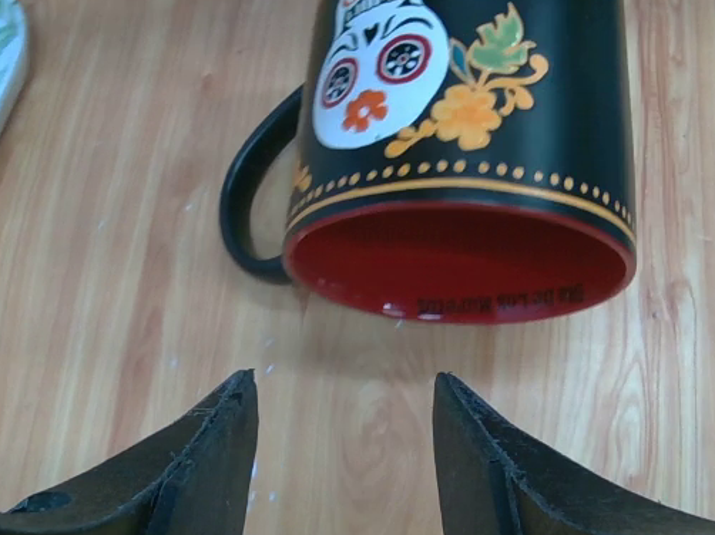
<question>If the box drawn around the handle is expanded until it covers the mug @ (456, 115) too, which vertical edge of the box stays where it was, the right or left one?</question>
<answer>left</answer>
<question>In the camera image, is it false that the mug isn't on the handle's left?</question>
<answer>no</answer>
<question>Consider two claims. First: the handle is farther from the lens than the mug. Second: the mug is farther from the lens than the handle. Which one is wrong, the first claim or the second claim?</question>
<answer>the second claim</answer>
